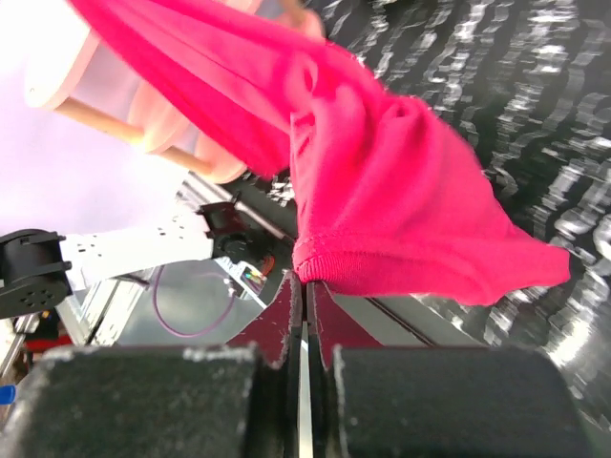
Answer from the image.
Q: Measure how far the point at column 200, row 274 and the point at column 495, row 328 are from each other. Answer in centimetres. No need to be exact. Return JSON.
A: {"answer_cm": 56}
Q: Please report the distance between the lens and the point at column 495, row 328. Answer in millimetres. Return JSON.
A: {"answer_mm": 470}
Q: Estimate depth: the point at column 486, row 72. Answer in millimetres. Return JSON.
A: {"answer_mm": 541}
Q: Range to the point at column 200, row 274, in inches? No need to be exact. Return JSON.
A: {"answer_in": 31}
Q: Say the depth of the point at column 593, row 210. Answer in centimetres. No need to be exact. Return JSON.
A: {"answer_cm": 44}
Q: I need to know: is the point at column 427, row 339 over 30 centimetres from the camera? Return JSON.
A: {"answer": true}
